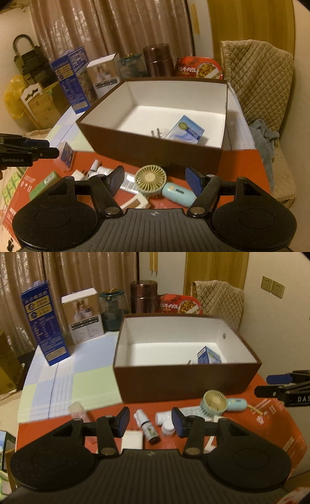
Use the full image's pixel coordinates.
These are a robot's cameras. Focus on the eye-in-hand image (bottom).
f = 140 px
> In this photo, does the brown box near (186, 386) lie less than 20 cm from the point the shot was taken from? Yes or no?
no
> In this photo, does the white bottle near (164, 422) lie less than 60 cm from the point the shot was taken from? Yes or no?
yes
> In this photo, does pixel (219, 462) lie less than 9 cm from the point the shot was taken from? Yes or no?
yes
